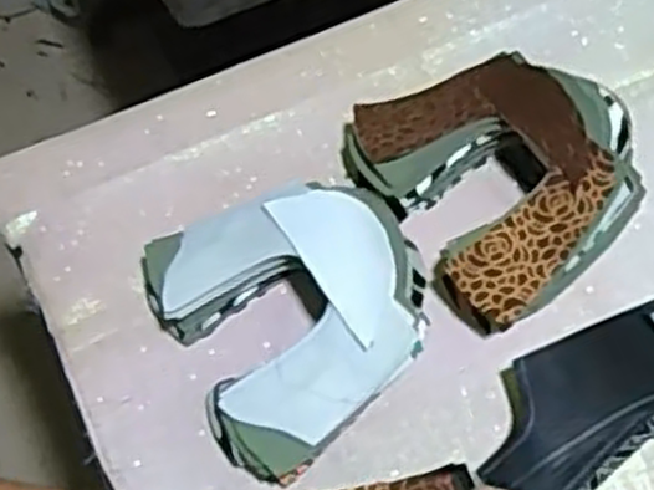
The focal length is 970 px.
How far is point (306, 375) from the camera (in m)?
0.566
